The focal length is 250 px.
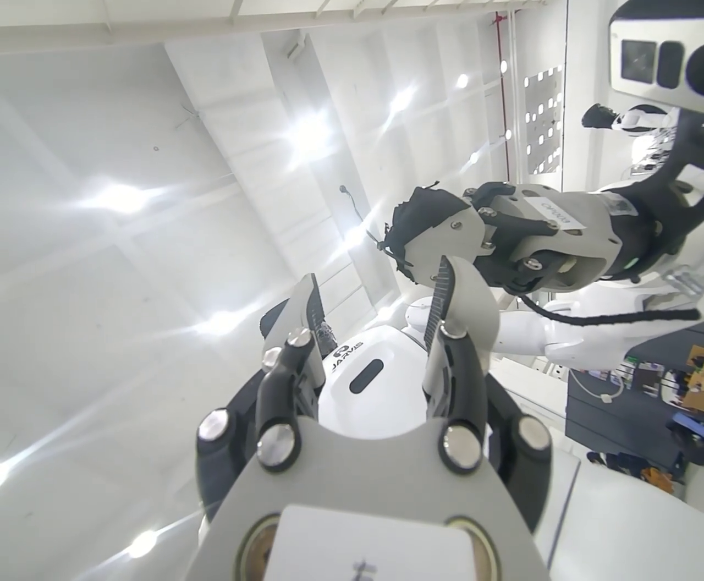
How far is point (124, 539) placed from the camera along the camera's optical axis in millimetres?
2528

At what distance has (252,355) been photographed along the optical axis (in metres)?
3.112

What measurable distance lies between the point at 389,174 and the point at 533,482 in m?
4.098

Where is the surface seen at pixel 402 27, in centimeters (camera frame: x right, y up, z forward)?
(41.5, 346.5, 348.6)

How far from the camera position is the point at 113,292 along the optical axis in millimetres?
2167

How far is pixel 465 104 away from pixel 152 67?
15.155 ft

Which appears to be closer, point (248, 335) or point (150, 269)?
point (150, 269)

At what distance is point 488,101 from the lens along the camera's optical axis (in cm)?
504.4

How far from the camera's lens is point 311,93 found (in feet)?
9.645

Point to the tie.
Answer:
(356, 207)

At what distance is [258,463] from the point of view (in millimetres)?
61

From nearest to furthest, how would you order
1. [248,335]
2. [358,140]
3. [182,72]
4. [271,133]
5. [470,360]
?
[470,360]
[182,72]
[271,133]
[248,335]
[358,140]

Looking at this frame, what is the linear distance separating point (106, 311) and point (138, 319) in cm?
22.9

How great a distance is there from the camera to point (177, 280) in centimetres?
241.4

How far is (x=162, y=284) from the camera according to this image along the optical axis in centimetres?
234.0

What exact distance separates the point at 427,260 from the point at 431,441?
0.138 meters

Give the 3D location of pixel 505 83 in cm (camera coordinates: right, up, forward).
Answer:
(278.2, 393.6, 514.1)

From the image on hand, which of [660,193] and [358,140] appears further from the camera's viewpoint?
[358,140]
